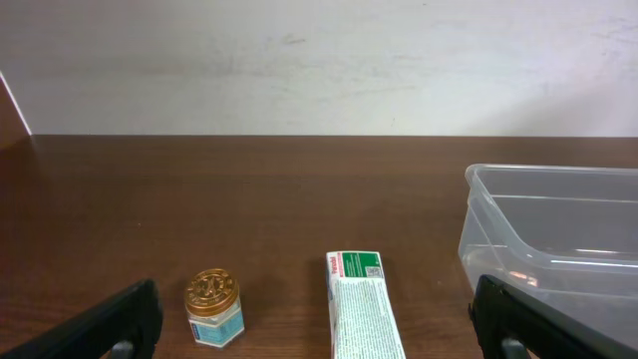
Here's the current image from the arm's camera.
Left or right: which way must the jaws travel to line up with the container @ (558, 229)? right
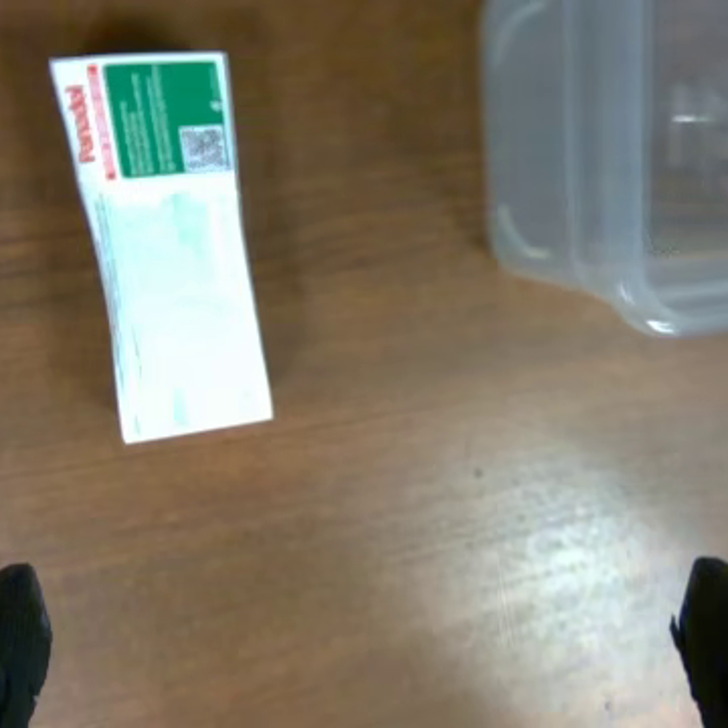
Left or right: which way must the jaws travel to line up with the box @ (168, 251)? left
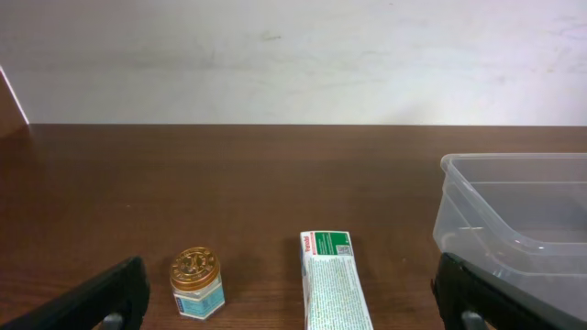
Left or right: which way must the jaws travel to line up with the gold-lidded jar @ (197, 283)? left
